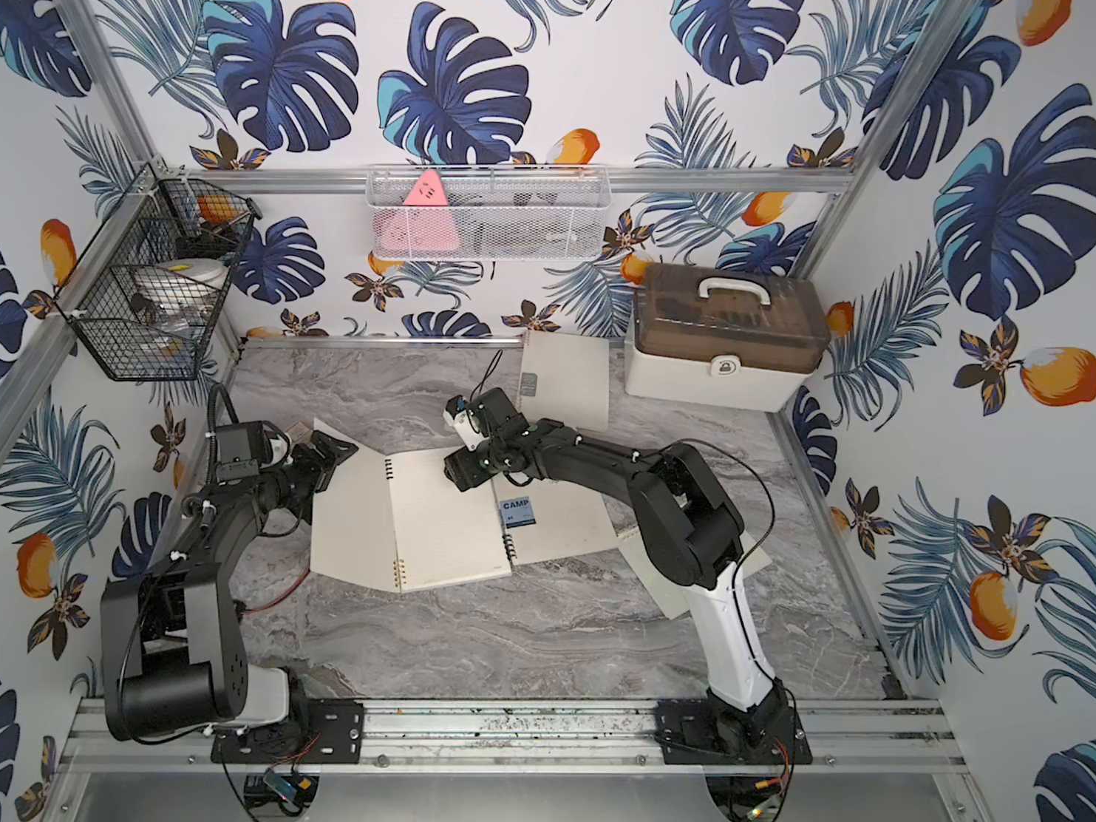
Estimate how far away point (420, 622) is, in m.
0.861
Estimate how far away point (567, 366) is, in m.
1.192
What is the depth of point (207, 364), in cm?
118.4
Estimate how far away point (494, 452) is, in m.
0.846
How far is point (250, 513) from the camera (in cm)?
63.0
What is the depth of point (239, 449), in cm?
71.6
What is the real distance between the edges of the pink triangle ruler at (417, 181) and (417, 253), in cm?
11.4
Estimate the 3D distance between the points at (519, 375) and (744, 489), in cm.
48.0
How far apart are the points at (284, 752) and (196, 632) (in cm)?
37.9
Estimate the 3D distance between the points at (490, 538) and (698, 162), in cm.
73.3
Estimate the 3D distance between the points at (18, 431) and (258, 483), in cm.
26.6
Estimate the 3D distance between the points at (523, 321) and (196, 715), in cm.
98.6
